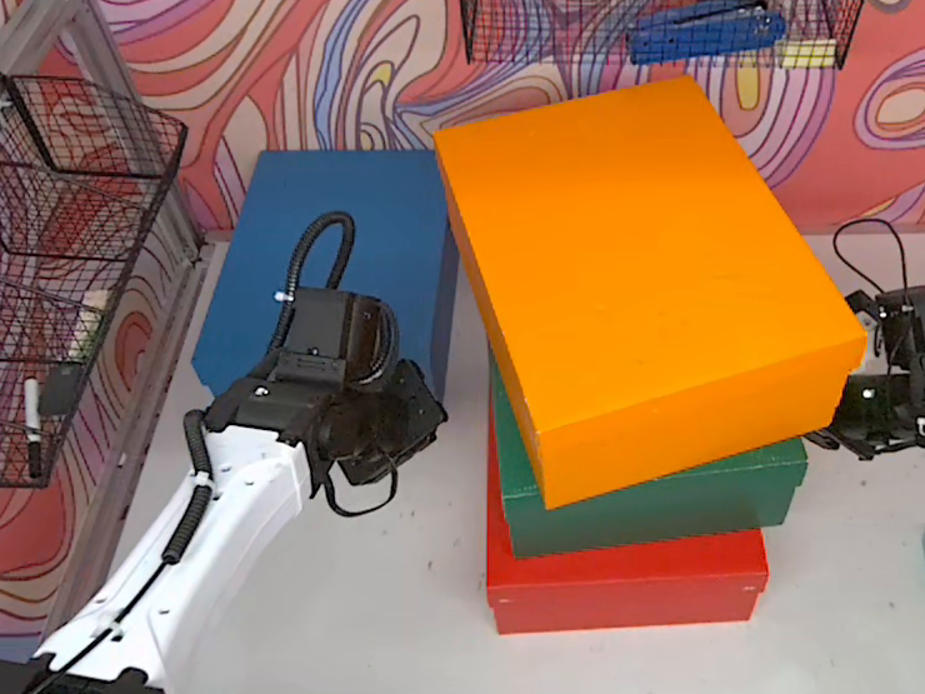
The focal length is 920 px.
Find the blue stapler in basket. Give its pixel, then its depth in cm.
(711, 28), 83.0 cm
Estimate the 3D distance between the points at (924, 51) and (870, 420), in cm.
52.0
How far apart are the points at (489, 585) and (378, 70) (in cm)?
61.8
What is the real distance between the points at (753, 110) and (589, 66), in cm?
21.2
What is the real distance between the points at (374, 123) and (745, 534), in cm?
67.3
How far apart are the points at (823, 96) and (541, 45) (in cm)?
35.0
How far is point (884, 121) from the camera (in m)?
1.145
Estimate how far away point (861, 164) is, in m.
1.201
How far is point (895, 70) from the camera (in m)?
1.090
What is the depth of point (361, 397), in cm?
71.0
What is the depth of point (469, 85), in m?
1.102
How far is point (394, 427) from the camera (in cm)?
74.1
